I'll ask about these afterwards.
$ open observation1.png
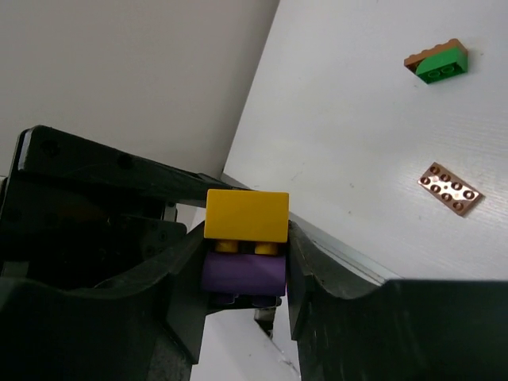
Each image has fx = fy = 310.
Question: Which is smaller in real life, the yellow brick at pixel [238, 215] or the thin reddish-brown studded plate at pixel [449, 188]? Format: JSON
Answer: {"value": "yellow brick"}

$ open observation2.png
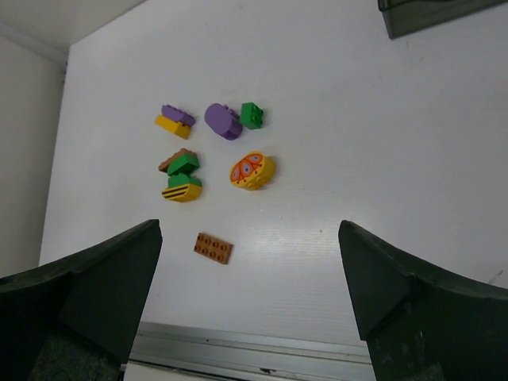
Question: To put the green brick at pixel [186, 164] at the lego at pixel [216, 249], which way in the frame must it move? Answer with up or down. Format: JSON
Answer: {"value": "down"}

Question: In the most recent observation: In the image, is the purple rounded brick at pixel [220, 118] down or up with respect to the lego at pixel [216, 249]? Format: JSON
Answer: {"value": "up"}

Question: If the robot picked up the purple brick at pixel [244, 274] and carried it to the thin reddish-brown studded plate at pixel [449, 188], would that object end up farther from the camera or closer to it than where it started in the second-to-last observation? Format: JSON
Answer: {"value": "farther"}

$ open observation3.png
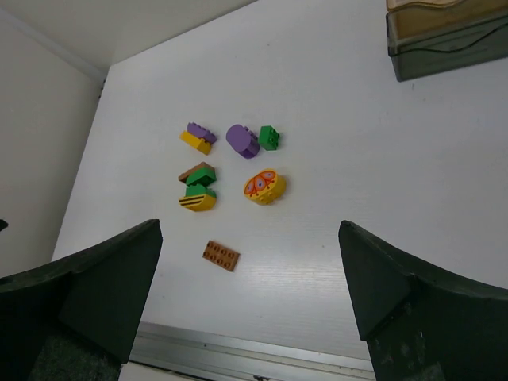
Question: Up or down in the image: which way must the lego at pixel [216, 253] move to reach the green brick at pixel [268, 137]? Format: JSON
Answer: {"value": "up"}

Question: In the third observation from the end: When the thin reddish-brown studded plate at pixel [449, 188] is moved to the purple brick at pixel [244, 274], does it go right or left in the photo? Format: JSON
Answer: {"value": "left"}

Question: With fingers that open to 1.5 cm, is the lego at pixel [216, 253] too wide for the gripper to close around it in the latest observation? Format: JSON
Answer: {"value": true}

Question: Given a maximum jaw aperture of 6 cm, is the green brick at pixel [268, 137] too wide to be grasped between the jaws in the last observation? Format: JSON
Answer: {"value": false}

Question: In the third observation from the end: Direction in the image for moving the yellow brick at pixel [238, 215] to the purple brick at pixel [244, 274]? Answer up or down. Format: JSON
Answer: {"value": "down"}

